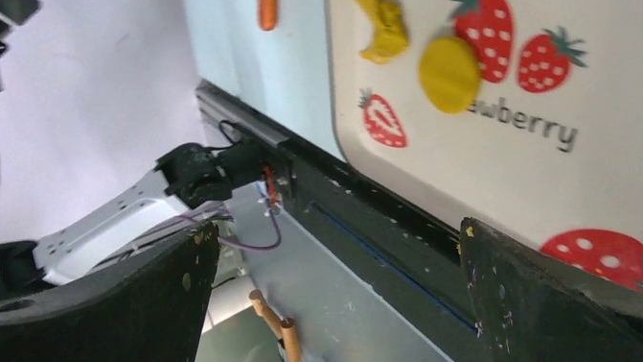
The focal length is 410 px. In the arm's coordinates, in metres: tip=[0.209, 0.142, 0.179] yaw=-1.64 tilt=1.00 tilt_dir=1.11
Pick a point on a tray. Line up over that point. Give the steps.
Tray: at (597, 163)
Where the gripper would land: (581, 118)
Offset right in the image ≈ 0.016 m
Offset up in the image ≈ -0.022 m
Image right, in the arm's axes = (cos(yaw), sin(yaw)) = (cos(-1.64), sin(-1.64)) = (-0.069, -0.998)
Image up, in the arm's axes = (-sin(yaw), cos(yaw)) = (0.998, -0.069)
Move = offset right · image right + offset up · image up = 0.016 · (-0.069, -0.998) + (-0.022) · (0.998, -0.069) = (-0.023, -0.014) m
Target = tip + move = (0.209, 0.142) + (-0.023, -0.014) = (0.186, 0.128) m
Length of the move = √((-0.023)² + (-0.014)²) = 0.027 m
Lined up already (within 0.02 m)? 0.027 ≥ 0.02, so no
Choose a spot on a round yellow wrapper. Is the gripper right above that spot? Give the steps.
Round yellow wrapper: at (447, 67)
Where the gripper would land: (581, 118)
Offset right in the image ≈ -0.095 m
Offset up in the image ≈ 0.005 m
Image right, in the arm's axes = (cos(yaw), sin(yaw)) = (cos(-1.64), sin(-1.64)) = (-0.069, -0.998)
Image up, in the arm's axes = (-sin(yaw), cos(yaw)) = (0.998, -0.069)
Move = offset right · image right + offset up · image up = -0.095 · (-0.069, -0.998) + 0.005 · (0.998, -0.069) = (0.012, 0.094) m
Target = tip + move = (0.209, 0.142) + (0.012, 0.094) = (0.221, 0.236) m
Length of the move = √(0.012² + 0.094²) = 0.095 m
Lined up (within 0.02 m)? 0.095 ≥ 0.02, so no
